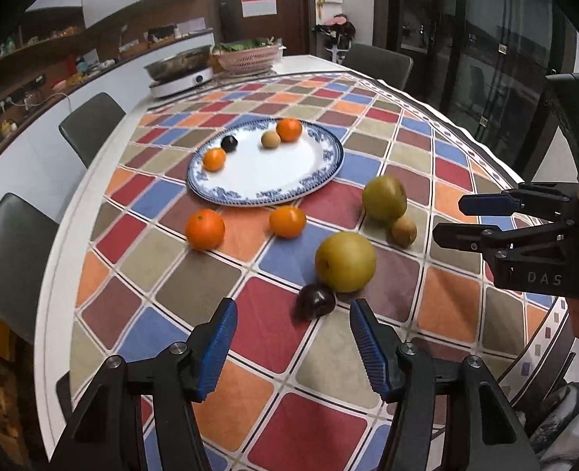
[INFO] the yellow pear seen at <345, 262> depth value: 16.4 centimeters
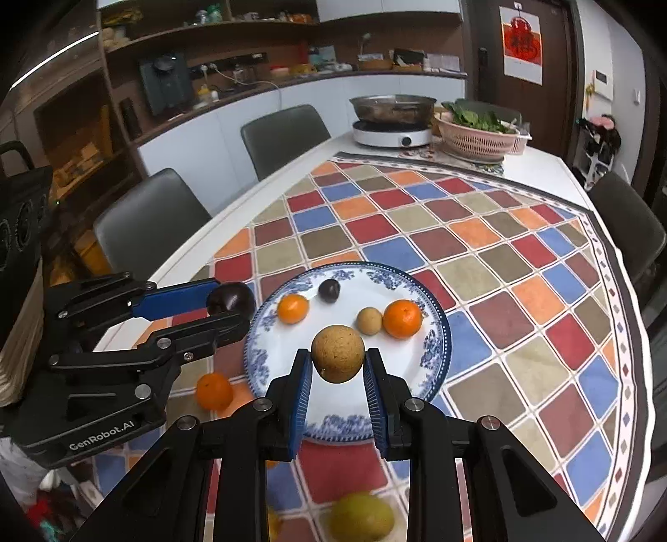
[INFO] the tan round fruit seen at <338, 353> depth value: 10.4 centimeters
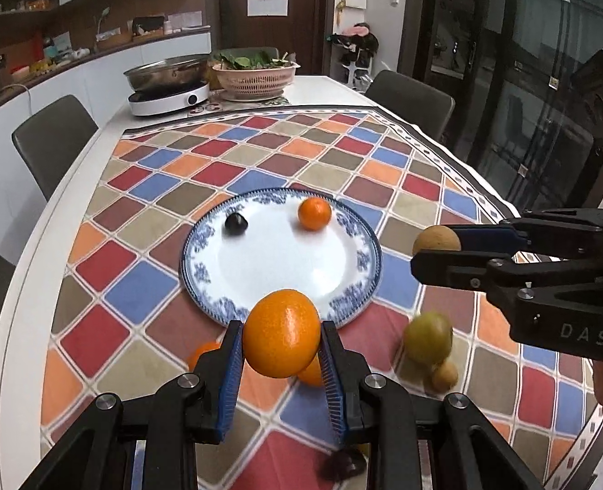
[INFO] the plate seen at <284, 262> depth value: 30.1 centimeters
